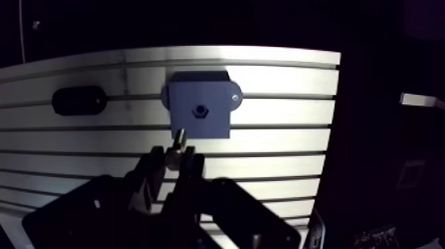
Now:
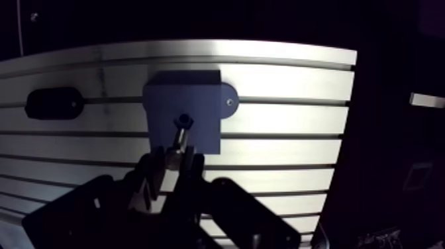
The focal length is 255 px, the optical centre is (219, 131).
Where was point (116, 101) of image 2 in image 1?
[136, 98]
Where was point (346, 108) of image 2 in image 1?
[333, 101]
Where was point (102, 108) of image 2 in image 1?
[124, 104]
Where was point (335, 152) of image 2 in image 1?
[325, 140]
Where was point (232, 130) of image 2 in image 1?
[237, 122]
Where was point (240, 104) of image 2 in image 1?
[243, 100]
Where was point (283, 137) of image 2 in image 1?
[280, 127]
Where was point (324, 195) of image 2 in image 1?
[318, 180]
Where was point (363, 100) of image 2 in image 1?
[354, 99]
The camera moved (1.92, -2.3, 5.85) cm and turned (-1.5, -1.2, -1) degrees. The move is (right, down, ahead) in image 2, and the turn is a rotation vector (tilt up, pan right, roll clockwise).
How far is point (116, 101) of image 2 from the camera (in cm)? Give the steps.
In image 1: (136, 98)
Lens distortion: too large to triangulate
Depth: about 31.6 cm
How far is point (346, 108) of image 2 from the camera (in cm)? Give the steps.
In image 1: (333, 101)
Lens distortion: too large to triangulate
Depth: about 31.7 cm
